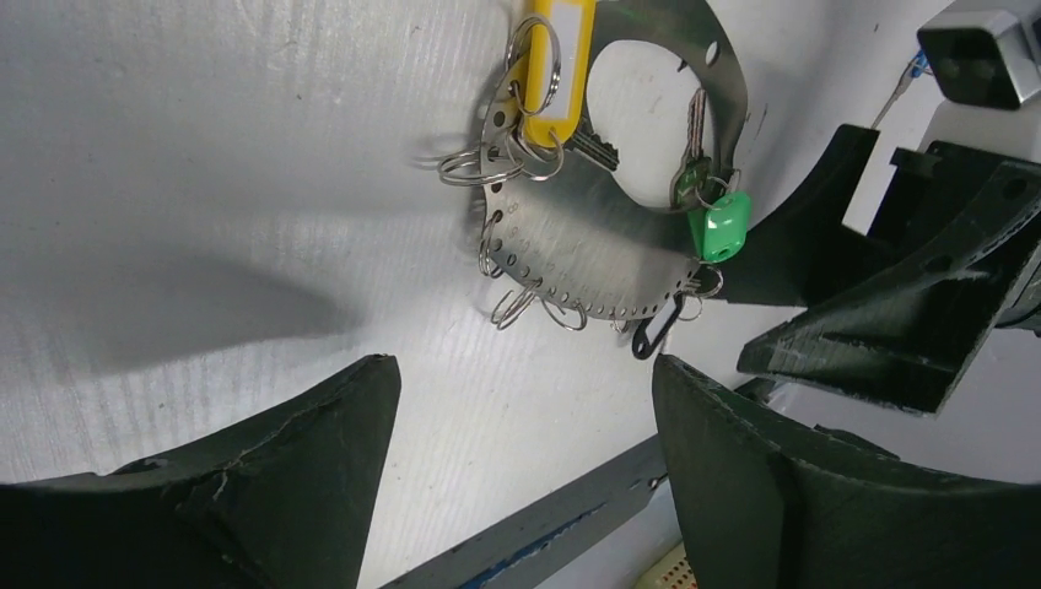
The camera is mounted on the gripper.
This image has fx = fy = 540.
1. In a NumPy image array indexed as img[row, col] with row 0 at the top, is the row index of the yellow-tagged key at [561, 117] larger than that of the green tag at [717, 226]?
no
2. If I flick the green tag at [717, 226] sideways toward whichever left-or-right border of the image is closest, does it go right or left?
right
